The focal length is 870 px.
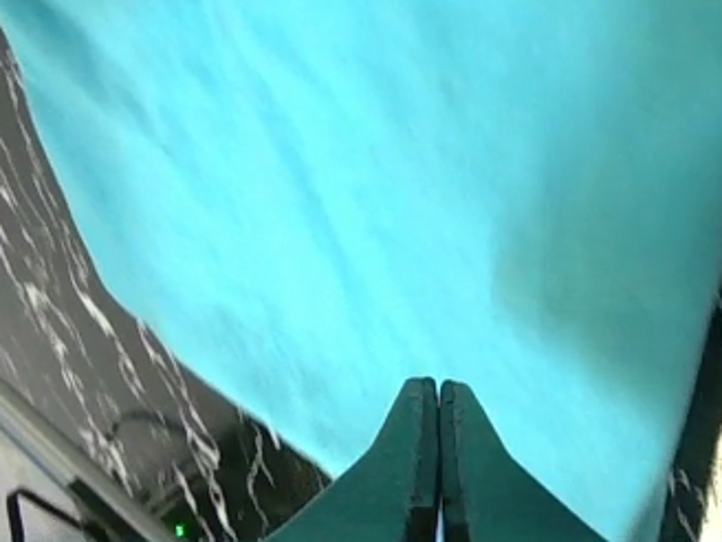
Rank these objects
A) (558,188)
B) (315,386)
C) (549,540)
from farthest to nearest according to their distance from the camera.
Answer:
(315,386) → (558,188) → (549,540)

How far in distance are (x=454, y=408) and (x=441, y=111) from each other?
0.179 ft

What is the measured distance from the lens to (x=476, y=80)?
0.463 ft

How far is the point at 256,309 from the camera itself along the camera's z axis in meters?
0.244

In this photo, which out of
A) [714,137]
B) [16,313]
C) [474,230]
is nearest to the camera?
[714,137]

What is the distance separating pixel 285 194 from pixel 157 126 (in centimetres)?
4.8

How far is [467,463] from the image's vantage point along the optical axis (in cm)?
10.0

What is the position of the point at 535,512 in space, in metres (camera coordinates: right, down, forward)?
(0.018, 0.024, 0.085)

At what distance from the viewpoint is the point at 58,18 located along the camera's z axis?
9.37 inches

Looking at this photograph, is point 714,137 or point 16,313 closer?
point 714,137

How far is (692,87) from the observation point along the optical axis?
0.376ft

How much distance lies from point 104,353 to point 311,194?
26.7 centimetres

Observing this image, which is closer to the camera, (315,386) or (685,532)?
(685,532)

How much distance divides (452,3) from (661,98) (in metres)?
0.037

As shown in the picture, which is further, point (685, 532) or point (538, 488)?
point (685, 532)

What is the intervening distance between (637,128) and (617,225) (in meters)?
0.018

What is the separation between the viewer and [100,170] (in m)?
0.266

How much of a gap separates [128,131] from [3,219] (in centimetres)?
22.9

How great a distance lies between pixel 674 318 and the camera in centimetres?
13.7

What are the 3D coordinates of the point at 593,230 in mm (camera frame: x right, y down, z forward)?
(39, -7, 140)

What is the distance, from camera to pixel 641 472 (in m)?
0.161

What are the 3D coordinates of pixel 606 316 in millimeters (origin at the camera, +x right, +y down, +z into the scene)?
(43, 8, 146)

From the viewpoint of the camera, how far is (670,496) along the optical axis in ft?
0.578
